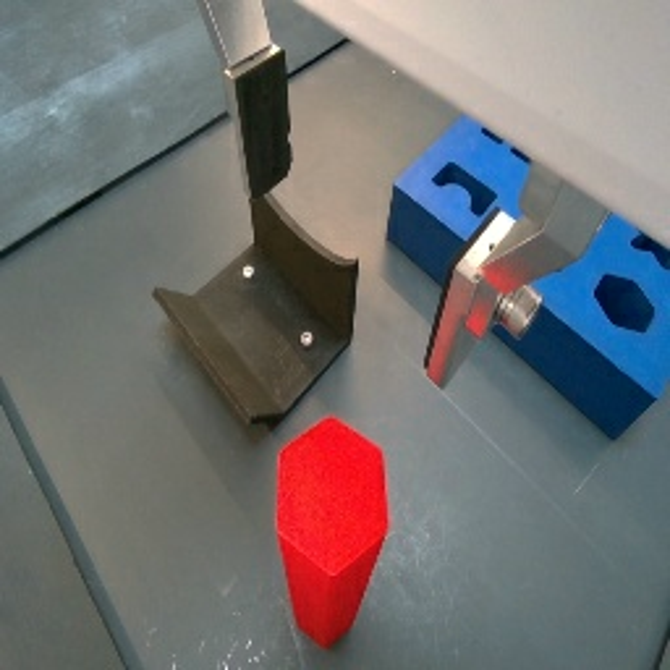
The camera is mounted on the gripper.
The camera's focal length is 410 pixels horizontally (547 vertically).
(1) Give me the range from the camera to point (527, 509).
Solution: 11.2 in
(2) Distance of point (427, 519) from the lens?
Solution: 11.0 in
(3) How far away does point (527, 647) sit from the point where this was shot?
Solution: 9.7 in
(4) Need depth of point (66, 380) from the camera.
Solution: 12.7 in
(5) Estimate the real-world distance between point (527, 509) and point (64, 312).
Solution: 15.4 in
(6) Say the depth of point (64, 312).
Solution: 13.9 in
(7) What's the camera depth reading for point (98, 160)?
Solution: 16.2 in
